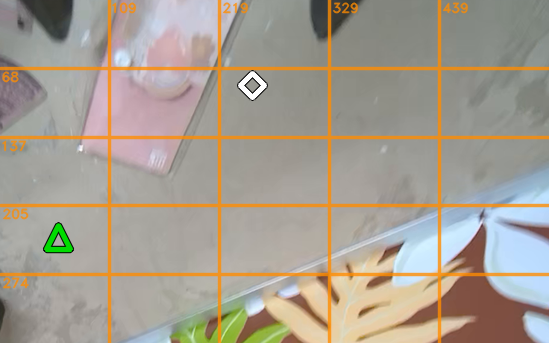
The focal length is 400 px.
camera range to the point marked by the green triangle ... 14.3 in
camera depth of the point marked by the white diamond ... 13.5 in
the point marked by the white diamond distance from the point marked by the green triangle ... 9.0 in
